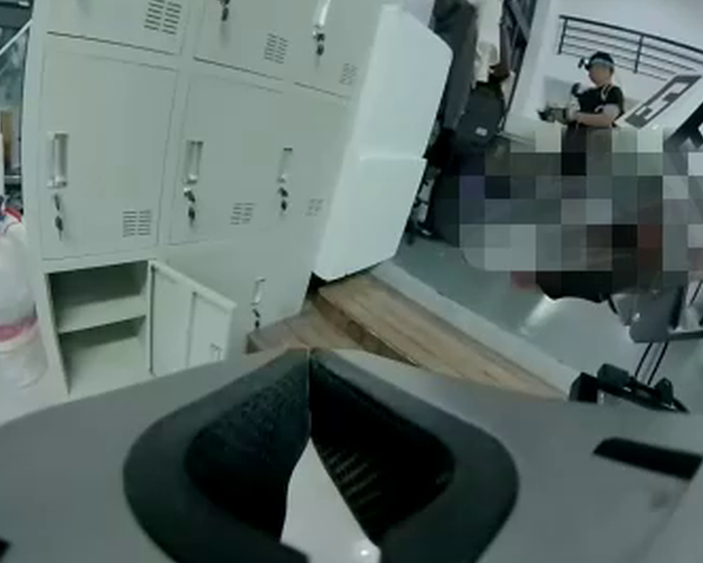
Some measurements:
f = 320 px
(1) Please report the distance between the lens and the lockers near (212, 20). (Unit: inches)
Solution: 20 in.
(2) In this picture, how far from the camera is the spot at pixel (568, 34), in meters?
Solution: About 4.68 m from the camera.
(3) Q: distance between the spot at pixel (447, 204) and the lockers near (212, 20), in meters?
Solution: 1.82 m
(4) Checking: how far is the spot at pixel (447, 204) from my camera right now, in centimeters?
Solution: It's 205 cm away.
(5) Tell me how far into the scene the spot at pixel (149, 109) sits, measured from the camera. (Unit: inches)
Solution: 20 in.
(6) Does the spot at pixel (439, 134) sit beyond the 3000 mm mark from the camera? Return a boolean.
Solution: False
